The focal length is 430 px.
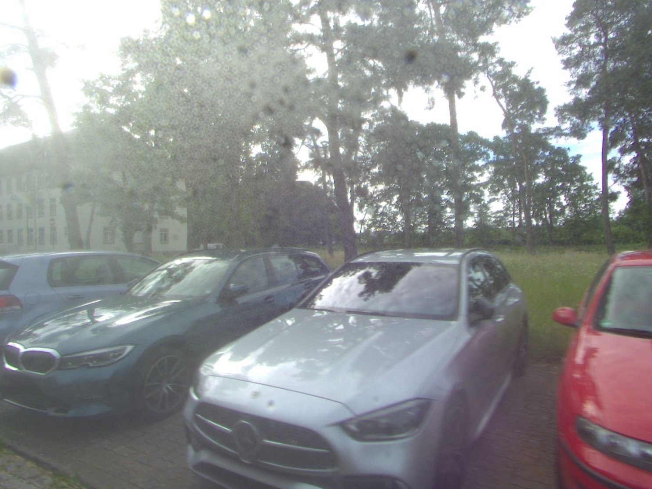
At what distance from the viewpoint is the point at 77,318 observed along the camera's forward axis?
4.17m

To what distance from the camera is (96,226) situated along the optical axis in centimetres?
5530

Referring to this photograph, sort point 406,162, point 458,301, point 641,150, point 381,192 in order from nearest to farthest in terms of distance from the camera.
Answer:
point 458,301 < point 406,162 < point 641,150 < point 381,192

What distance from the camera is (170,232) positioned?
64.7 metres

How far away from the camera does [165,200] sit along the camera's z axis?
34.8 m

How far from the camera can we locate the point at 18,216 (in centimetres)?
6161

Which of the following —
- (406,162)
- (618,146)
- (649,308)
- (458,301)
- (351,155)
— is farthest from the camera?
(618,146)

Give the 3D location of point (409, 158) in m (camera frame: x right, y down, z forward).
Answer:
(2.46, -2.45, 12.70)

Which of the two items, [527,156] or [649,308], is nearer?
[649,308]

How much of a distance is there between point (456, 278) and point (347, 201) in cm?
898

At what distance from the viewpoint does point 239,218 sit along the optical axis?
2503cm

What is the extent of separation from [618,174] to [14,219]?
7699cm

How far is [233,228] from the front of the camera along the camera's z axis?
977 inches

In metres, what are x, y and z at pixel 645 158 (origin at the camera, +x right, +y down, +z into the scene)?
(32.10, -8.28, 42.85)

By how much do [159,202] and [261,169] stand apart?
14.0m

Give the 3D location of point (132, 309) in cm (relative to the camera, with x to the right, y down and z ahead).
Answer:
(-184, 60, 414)

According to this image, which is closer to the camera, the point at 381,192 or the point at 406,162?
the point at 406,162

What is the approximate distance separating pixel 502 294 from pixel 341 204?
26.8 ft

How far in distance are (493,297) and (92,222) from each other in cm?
4814

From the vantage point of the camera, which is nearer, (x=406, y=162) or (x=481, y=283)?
(x=481, y=283)

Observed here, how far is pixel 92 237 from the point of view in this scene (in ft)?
180

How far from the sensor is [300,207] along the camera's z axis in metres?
10.2

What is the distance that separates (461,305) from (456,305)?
0.06m
